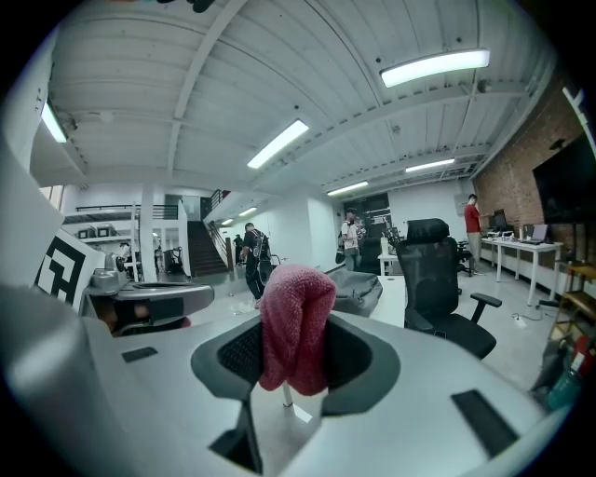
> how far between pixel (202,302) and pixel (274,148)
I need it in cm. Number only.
218.4
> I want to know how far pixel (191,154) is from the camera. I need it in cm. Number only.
198.3
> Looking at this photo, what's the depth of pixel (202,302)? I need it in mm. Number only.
135
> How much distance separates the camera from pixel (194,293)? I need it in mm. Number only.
127
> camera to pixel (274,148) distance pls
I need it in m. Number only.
1.786
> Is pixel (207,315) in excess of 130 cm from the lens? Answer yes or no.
Yes
